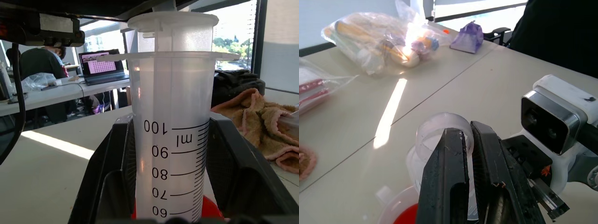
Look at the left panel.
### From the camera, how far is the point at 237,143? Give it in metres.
0.065 m

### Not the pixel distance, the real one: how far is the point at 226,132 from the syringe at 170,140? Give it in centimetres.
2.2 cm

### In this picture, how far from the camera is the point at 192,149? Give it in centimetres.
7.7 cm

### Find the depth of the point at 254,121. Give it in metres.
0.377 m

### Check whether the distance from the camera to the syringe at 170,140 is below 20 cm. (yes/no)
Yes

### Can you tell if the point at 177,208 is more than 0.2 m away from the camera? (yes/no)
No

